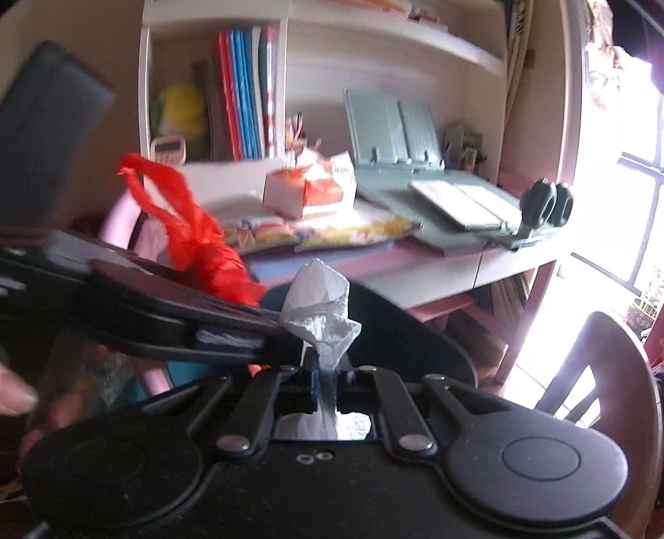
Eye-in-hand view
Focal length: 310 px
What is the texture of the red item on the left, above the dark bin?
Crinkled and wrinkly
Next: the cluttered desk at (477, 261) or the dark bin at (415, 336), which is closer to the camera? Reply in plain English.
Closer: the dark bin
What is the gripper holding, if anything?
It is holding a crumpled white tissue.
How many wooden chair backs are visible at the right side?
One
